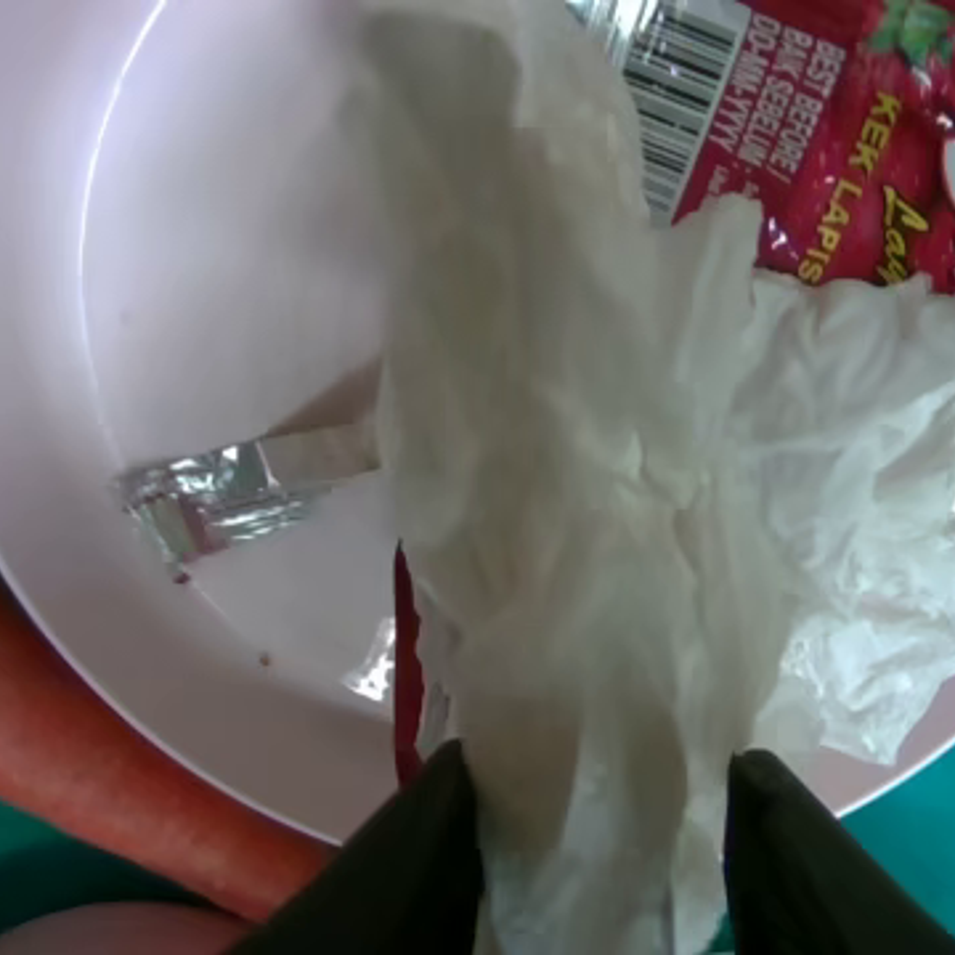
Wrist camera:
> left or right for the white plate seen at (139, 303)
left
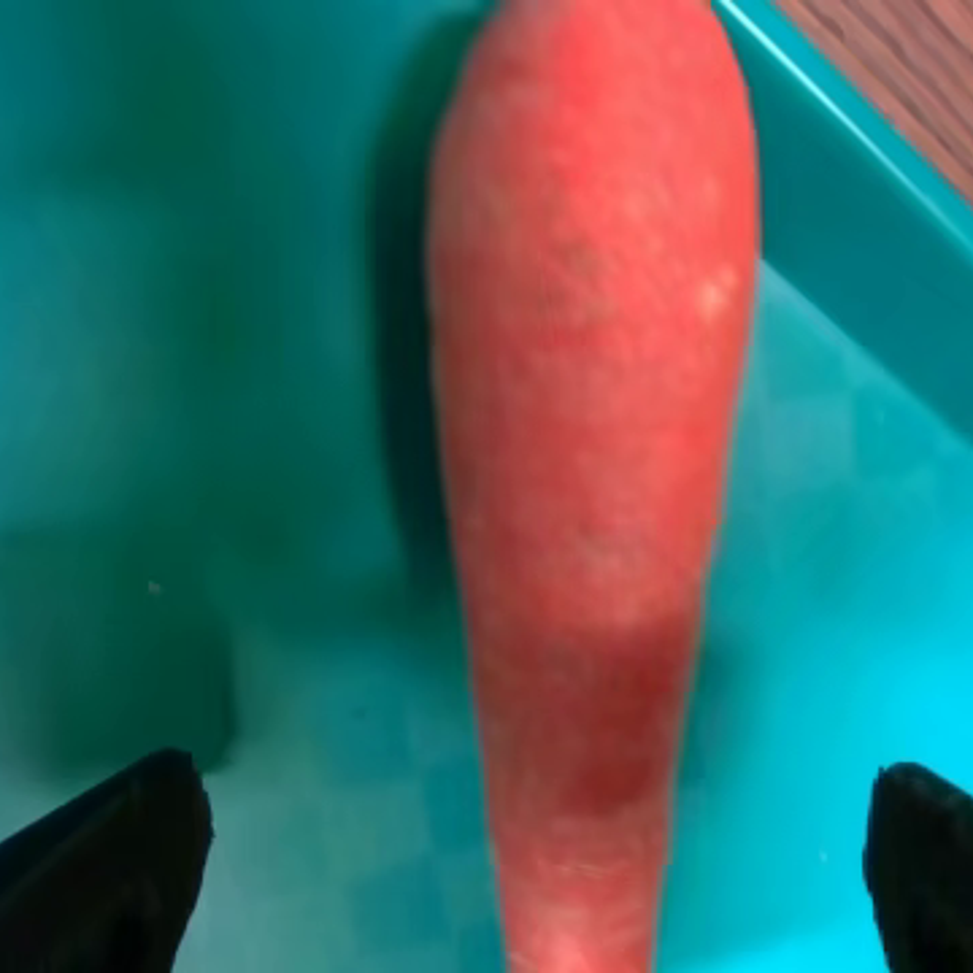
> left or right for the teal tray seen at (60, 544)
left
